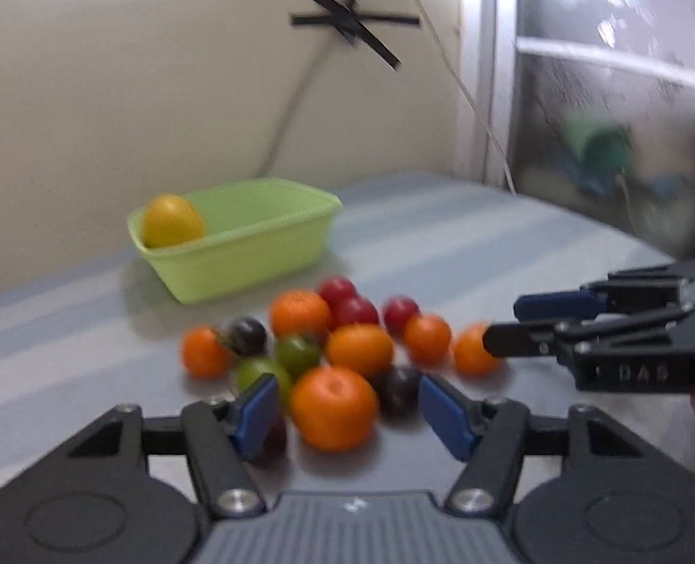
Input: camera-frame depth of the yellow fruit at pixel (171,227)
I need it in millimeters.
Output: 343 mm
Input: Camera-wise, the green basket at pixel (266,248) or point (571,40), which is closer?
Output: The green basket at pixel (266,248)
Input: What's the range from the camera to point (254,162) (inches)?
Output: 19.7 in
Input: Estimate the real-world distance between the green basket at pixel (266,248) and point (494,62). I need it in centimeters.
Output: 59.0 cm
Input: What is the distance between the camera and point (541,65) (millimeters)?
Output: 553 mm
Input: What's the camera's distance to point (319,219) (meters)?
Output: 0.318 m
